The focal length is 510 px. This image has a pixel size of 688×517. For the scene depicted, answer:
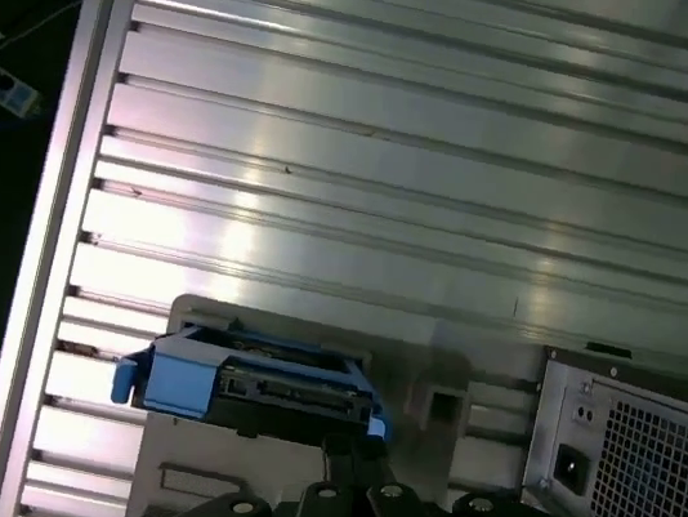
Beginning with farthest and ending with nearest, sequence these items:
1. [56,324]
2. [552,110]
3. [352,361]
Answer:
[552,110], [56,324], [352,361]

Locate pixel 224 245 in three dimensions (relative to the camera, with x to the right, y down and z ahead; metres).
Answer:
(-0.087, -0.009, 0.369)

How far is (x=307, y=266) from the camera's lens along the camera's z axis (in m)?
0.37

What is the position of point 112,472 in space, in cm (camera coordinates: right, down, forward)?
(-16.6, 15.4, 35.6)

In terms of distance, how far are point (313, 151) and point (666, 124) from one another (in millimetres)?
269

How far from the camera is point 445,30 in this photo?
0.39m

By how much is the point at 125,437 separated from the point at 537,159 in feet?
1.20

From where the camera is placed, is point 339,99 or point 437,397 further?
point 339,99

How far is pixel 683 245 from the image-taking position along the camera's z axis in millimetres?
395

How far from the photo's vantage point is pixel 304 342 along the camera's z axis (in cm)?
36.1

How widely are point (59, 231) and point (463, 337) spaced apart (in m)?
0.30

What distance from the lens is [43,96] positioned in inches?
45.48

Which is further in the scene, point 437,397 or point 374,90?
point 374,90

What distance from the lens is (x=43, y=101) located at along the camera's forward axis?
1.16m

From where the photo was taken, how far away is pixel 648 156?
0.40 meters

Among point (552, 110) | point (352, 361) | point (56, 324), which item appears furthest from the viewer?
point (552, 110)

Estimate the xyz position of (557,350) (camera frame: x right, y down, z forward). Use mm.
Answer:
(149, 64, 364)

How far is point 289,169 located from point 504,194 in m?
0.16

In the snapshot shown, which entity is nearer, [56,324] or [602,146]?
[56,324]

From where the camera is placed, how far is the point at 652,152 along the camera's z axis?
15.61 inches

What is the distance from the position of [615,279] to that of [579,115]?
0.13m

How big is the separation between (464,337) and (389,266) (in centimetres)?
7.5

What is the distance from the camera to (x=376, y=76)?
383mm
